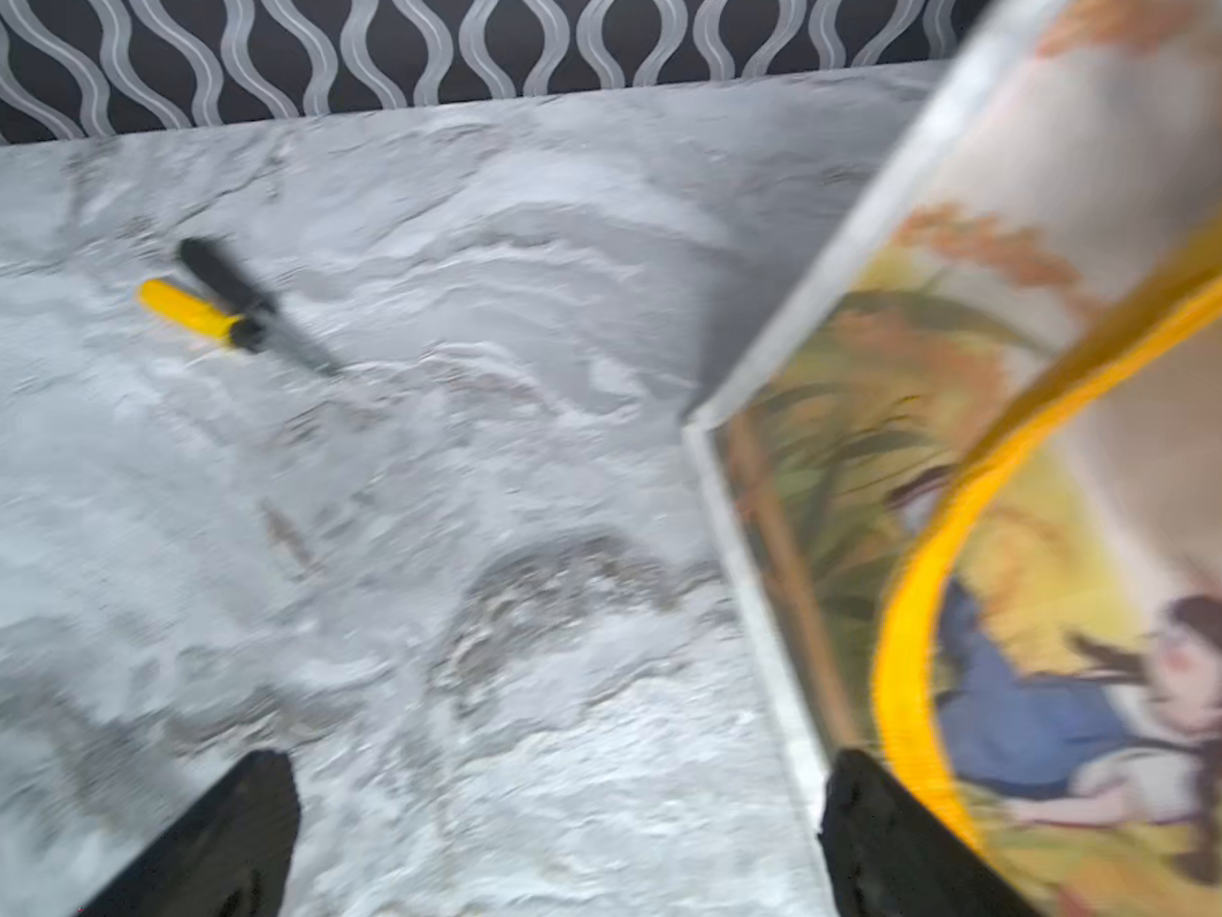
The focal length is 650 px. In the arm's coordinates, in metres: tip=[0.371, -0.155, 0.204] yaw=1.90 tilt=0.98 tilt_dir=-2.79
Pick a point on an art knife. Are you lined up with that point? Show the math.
Art knife: pixel (191, 308)
Where the gripper would land if lowered straight down: (575, 806)
Offset right in the image: about -0.215 m
Offset up in the image: about 0.231 m
Image right, in the arm's axes = (cos(yaw), sin(yaw)) = (cos(1.90), sin(1.90)) = (-0.323, 0.946)
Image up, in the arm's axes = (-sin(yaw), cos(yaw)) = (-0.946, -0.323)
Move = offset right * image right + offset up * image up = -0.215 * (-0.323, 0.946) + 0.231 * (-0.946, -0.323) = (-0.149, -0.278) m
New position = tip + move = (0.371, -0.155) + (-0.149, -0.278) = (0.222, -0.433) m
Distance to move = sqrt((-0.149)^2 + (-0.278)^2) = 0.315 m
Lined up (within 0.02 m)? 0.315 >= 0.02, so no
